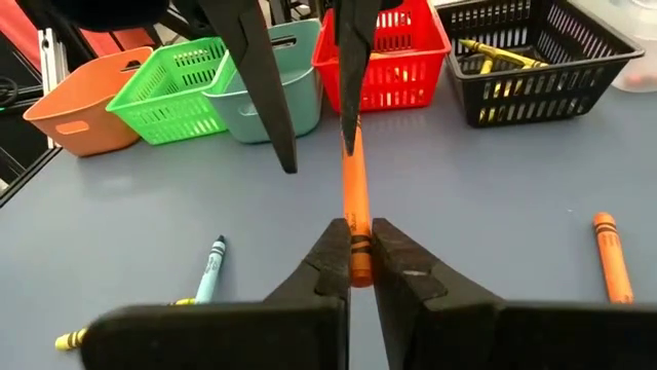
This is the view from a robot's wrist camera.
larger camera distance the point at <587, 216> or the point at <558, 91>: The point at <558, 91>.
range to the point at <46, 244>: 27.9 centimetres.
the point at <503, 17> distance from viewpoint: 33.1 centimetres.
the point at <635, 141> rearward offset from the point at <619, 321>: 19.2 centimetres.
